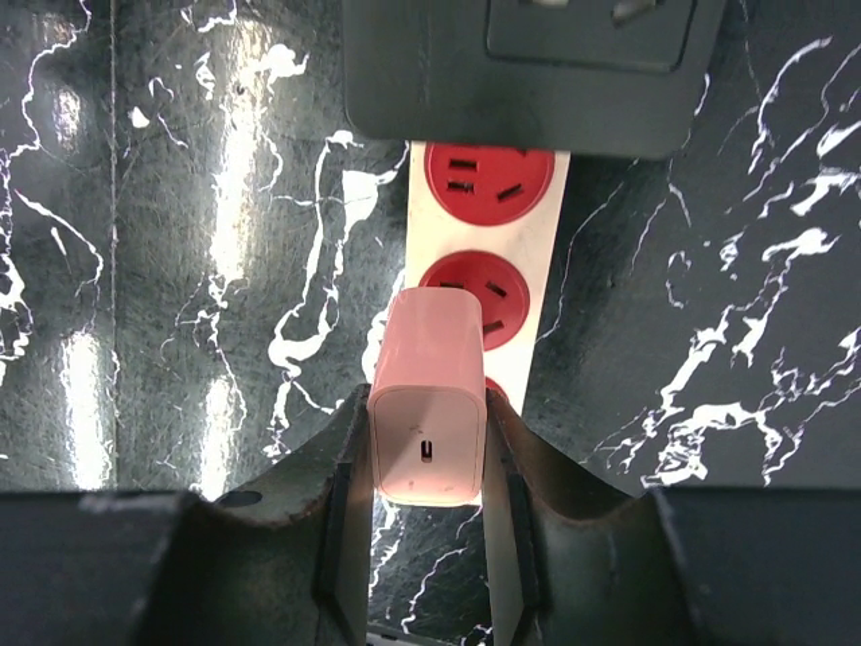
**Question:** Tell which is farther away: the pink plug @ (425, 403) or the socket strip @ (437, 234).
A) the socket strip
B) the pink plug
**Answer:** A

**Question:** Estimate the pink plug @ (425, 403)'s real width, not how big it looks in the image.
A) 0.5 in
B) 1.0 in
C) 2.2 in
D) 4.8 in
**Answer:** B

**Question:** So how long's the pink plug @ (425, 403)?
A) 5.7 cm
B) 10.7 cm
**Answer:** A

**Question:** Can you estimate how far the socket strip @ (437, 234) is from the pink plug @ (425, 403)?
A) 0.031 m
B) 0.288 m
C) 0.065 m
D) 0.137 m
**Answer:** C

